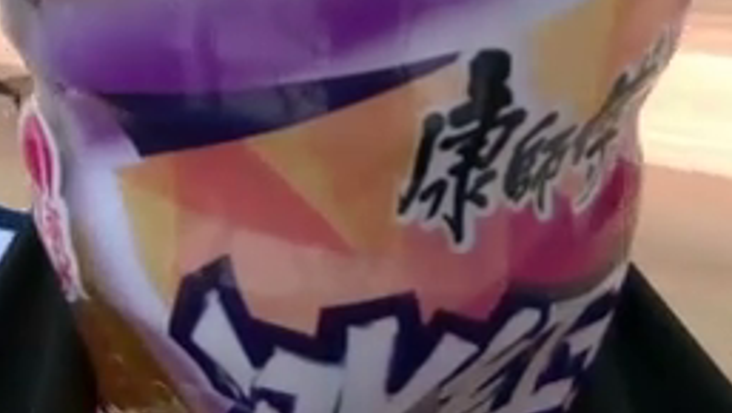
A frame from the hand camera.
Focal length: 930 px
The distance between the lens and pixel [485, 249] is 7.6 cm.
Going straight from the bottle near [320, 135] to pixel [693, 55] covers 53.8 cm.
Seen from the camera, pixel [98, 311] lies at a depth of 8.3 cm.
From the lens, the bottle near [320, 135] is about 6.8 cm away.
The straight-line distance between pixel [206, 217] and pixel [135, 192] is 0.6 cm.
Of the two, pixel [206, 217] and pixel [693, 55], the one nearest the camera is pixel [206, 217].
The actual distance between pixel [98, 311] and pixel [582, 46] is close to 4.7 cm.
The distance from the camera to pixel [582, 46] is 7.1 cm.
